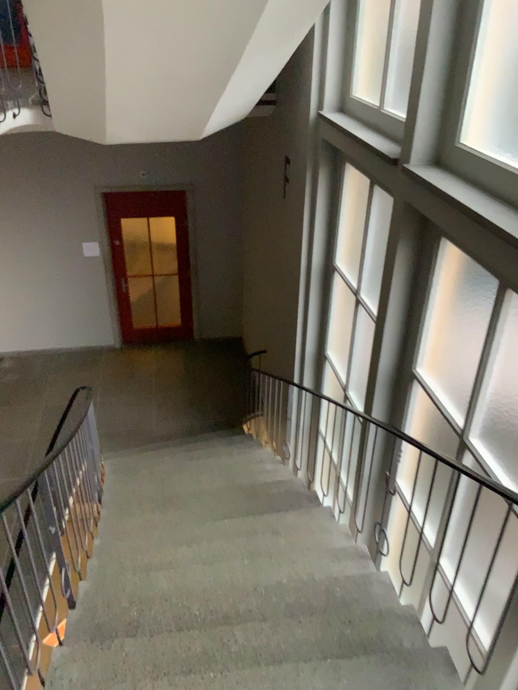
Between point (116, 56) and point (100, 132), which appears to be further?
point (100, 132)

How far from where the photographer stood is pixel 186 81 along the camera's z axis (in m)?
3.51

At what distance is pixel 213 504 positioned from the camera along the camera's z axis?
445 cm

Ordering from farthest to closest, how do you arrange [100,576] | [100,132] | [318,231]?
[318,231] → [100,132] → [100,576]

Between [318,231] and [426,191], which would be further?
[318,231]

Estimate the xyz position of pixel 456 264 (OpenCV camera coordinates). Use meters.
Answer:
(1.02, -0.38, 2.99)

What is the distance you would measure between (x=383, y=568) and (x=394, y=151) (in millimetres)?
2269

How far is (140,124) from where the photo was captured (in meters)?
4.25

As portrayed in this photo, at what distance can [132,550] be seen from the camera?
3.55 m

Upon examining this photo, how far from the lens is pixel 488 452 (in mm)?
2734

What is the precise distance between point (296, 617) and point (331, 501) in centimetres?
152

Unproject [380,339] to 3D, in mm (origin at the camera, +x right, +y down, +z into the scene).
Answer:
(717, 12, 3398)

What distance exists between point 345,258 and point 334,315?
22.9 inches

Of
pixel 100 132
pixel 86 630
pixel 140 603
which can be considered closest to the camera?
pixel 86 630

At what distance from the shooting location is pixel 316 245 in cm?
480

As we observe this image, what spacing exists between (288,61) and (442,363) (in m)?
2.55

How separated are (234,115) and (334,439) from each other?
8.25 ft

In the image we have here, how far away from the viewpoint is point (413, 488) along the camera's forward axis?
10.4 ft

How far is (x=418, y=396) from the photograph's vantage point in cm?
345

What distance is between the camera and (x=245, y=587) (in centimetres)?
298

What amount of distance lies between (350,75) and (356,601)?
3.41m

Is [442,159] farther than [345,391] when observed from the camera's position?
No

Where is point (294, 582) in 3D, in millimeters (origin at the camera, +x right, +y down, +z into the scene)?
(189, 1282, 3037)
